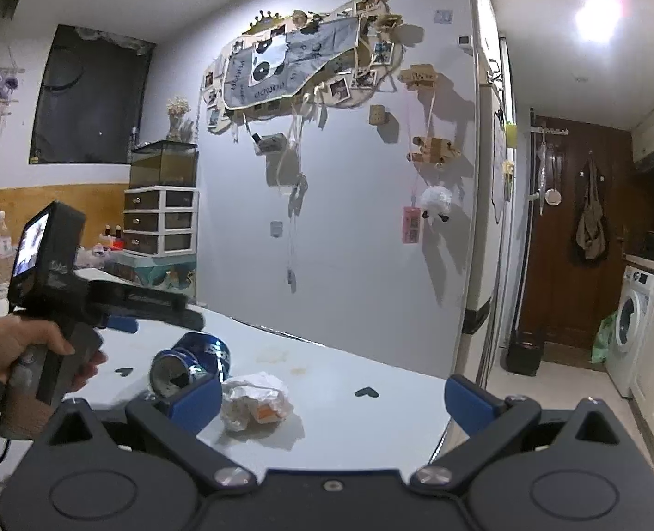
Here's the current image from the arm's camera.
The depth of the point at (x=574, y=130) is 2169 mm.
The point at (x=121, y=97) has a depth from the camera of 1537 mm.
The camera's distance to the point at (x=465, y=97) comes out to 808 mm.
Straight-line distance, the point at (x=338, y=46) to the point at (x=574, y=130): 2381 mm.
